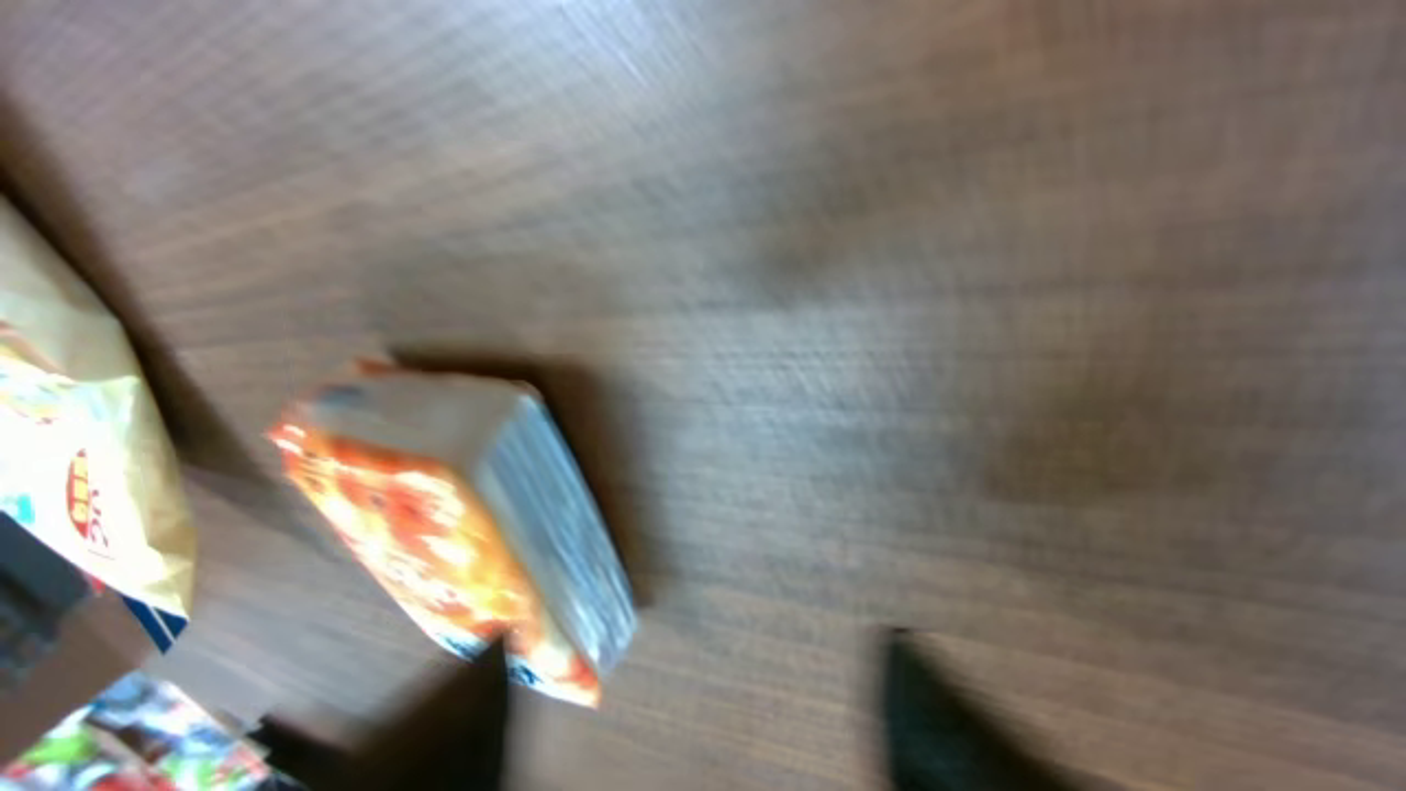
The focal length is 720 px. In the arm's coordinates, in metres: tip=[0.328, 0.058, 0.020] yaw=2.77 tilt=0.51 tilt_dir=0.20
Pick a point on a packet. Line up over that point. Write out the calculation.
Packet: pixel (427, 460)
Going straight down, the gripper lands at: (782, 486)
Gap right in the image: about -0.051 m
Gap up in the image: about 0.008 m
Image right, in the arm's axes = (cos(yaw), sin(yaw)) = (cos(2.77), sin(2.77)) = (-0.932, 0.363)
Image up, in the arm's axes = (-sin(yaw), cos(yaw)) = (-0.363, -0.932)
Move = gap right * image right + gap up * image up = -0.051 * (-0.932, 0.363) + 0.008 * (-0.363, -0.932) = (0.045, -0.026) m
Goal = tip + move = (0.328, 0.058) + (0.045, -0.026) = (0.373, 0.032) m
Length of the move = sqrt(0.045^2 + (-0.026)^2) = 0.052 m
Lined up before the move (within 0.02 m)? 0.052 >= 0.02, so no
